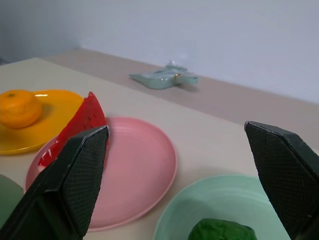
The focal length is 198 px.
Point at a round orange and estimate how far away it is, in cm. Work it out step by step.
Position in the image: (18, 107)
Opposite edges: (21, 89), (21, 128)
Apparent size = 128 - 89 = 39 px
Physical size ~ 7.2 cm
Depth = focal length * physical size / apparent size = 198 * 7.2 / 39 = 36.6 cm
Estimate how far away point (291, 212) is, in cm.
6.7
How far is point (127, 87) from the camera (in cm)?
51.9
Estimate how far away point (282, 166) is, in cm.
7.2
